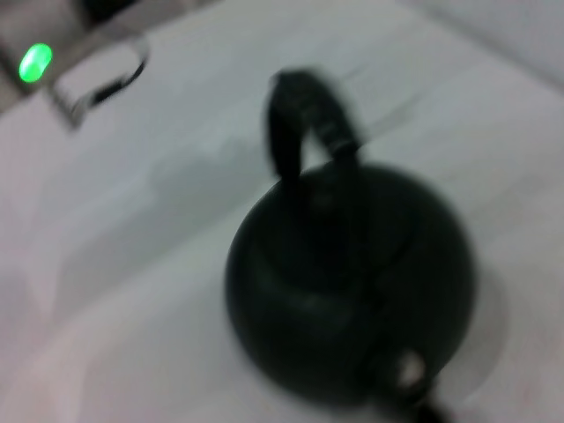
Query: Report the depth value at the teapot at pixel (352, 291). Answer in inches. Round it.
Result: 9
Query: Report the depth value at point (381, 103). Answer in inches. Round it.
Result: 17
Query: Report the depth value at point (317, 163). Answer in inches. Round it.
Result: 16
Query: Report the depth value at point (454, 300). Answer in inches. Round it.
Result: 10
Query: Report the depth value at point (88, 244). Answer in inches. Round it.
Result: 16
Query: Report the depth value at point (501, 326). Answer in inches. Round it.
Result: 11
